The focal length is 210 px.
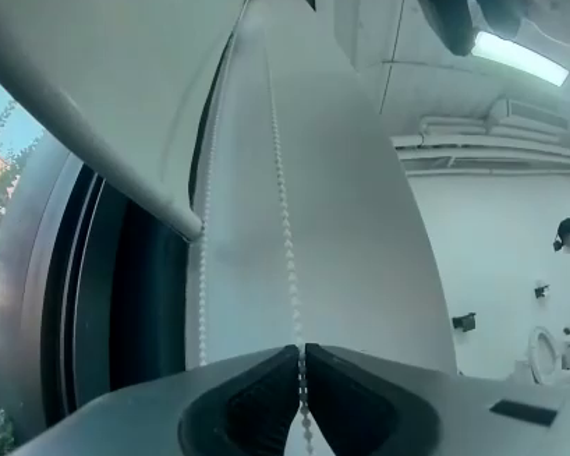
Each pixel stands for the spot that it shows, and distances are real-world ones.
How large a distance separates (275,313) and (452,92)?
2.250m

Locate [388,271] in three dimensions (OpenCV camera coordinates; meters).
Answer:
(0.085, 0.035, 0.160)

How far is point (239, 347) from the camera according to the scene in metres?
0.156

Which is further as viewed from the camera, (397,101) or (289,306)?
(397,101)

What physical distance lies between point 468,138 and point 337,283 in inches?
88.07

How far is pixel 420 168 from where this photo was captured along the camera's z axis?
1.833 m

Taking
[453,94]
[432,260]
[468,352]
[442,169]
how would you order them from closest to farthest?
[432,260] → [468,352] → [453,94] → [442,169]

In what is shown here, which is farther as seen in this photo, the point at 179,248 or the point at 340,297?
the point at 179,248

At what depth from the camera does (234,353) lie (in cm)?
15.5

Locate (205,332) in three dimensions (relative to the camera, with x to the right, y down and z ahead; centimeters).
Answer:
(-7.1, 9.1, 16.6)

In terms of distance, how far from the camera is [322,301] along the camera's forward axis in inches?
6.30

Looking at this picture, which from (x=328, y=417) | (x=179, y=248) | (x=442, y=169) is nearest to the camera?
(x=328, y=417)

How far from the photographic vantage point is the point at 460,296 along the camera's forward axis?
1359 mm

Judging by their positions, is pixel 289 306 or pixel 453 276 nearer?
pixel 289 306

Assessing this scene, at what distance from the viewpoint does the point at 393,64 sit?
48.16 inches

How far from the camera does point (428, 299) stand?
0.473 feet

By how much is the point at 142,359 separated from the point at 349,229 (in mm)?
202

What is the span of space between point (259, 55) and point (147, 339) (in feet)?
1.559

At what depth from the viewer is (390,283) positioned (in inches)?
6.12

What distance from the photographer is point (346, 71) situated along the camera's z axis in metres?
0.284

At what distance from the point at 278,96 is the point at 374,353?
32.6 cm

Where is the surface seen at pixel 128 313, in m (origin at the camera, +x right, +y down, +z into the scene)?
(-0.128, 0.067, 0.142)

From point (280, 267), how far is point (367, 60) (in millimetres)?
1683
